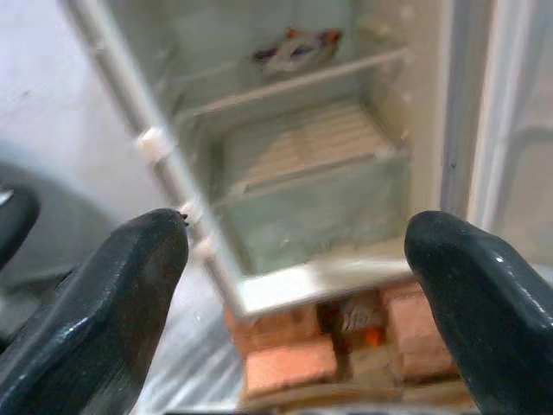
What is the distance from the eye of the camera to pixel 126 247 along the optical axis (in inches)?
2.80

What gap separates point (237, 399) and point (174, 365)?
206 mm

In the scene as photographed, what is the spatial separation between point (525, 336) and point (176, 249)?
7.6 cm

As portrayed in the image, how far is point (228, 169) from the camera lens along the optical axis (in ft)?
2.320

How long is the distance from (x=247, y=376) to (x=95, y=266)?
83.8 cm

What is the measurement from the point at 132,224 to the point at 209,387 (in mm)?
914

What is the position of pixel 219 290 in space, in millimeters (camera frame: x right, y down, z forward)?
(-114, 160, 681)

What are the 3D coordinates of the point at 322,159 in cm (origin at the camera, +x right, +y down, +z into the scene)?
(8.2, -8.8, 65.1)

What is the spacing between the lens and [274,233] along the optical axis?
2.403 ft

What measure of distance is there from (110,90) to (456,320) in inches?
18.66

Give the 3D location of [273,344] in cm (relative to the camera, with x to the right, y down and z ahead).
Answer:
(-1.1, 32.5, 83.6)

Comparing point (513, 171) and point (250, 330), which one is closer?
point (513, 171)

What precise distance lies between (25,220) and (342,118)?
2.552 ft

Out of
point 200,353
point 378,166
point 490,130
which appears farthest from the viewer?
point 200,353

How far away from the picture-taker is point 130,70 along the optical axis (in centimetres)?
44.5

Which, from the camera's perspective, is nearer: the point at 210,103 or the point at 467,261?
the point at 467,261

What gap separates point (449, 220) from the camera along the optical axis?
3.40 inches

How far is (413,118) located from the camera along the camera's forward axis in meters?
0.591

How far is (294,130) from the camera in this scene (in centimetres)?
77.1

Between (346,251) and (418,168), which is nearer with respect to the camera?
(418,168)

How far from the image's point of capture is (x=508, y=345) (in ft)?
0.205

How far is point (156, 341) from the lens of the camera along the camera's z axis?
0.279ft

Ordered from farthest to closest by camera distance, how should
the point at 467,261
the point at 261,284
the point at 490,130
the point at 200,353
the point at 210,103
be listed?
the point at 200,353 > the point at 261,284 > the point at 210,103 > the point at 490,130 > the point at 467,261
